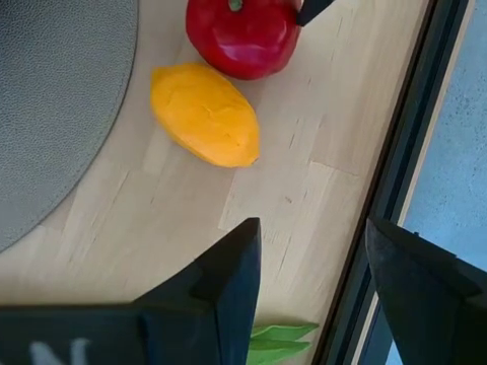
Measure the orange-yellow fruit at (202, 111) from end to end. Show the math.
Actual size ~ 7.8 cm
Edge pixels: (159, 68), (252, 161)
Size in the image = sqrt((252 - 159)**2 + (161 - 68)**2) = 132 px
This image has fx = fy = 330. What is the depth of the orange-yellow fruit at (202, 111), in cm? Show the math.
Distance from the camera = focal length * actual size / size in the image = 330 * 7.8 / 132 = 19.5 cm
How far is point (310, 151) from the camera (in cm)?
24.4
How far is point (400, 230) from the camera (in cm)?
9.0
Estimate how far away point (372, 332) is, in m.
0.24
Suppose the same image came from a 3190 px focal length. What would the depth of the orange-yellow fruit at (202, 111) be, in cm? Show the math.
Distance from the camera = focal length * actual size / size in the image = 3190 * 7.8 / 132 = 188.5 cm
